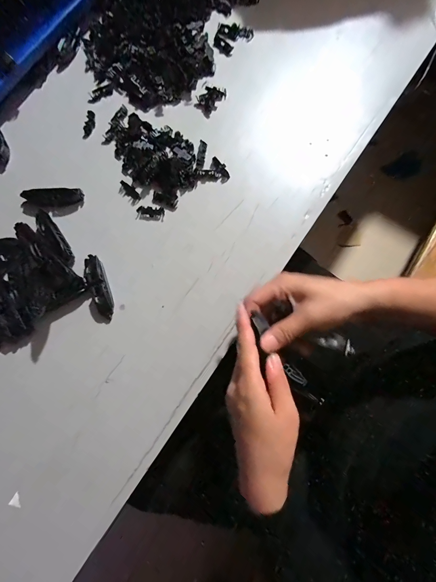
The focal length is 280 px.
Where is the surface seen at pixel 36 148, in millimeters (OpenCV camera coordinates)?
(-254, -199, 398)

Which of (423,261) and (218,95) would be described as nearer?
(218,95)

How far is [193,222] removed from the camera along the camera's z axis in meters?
0.370

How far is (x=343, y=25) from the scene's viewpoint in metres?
0.425

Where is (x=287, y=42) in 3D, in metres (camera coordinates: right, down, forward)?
(0.103, -0.370, 0.425)

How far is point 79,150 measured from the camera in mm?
395

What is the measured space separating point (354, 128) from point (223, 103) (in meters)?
0.187

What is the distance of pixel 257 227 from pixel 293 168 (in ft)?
0.319

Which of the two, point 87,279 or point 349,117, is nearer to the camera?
point 87,279

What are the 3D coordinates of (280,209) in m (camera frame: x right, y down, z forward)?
(0.082, -0.105, 0.370)

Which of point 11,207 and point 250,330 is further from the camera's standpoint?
point 11,207

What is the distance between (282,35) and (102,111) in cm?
29.1

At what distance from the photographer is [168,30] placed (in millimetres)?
410

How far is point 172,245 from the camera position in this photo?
0.366 meters

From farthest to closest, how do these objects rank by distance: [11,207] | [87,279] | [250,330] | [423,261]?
[423,261]
[11,207]
[87,279]
[250,330]

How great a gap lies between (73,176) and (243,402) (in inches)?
14.27

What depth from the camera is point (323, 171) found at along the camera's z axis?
0.379 metres

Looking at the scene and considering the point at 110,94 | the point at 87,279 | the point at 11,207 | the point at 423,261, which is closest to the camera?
the point at 87,279

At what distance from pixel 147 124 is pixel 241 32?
20.6 cm

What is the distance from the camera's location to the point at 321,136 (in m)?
0.387

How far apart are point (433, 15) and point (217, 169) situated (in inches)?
15.77

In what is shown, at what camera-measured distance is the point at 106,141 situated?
15.50 inches

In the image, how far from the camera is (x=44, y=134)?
404 millimetres
